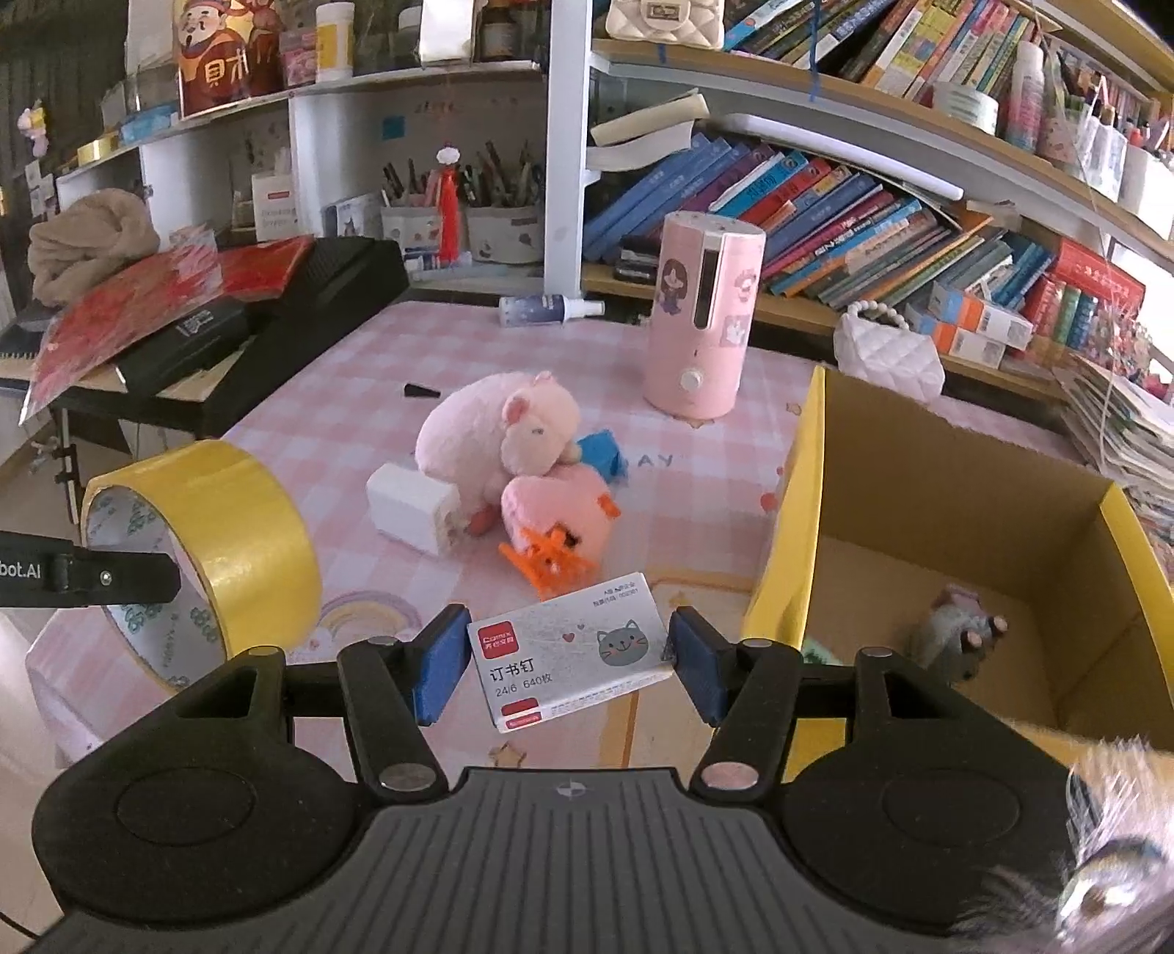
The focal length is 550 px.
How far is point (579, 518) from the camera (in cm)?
28.6
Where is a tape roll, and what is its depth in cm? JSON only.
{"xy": [242, 610], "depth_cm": 14.0}
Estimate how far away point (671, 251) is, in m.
0.386
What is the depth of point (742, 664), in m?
0.095
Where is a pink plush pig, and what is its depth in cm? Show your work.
Pixel: (499, 428)
Endpoints: (444, 480), (565, 389)
Apparent size = √((565 − 444)² + (480 − 389)²) = 151 px
True size ≈ 8.7 cm
Distance = focal length × true size / apparent size = 550 × 8.7 / 151 = 31.7 cm
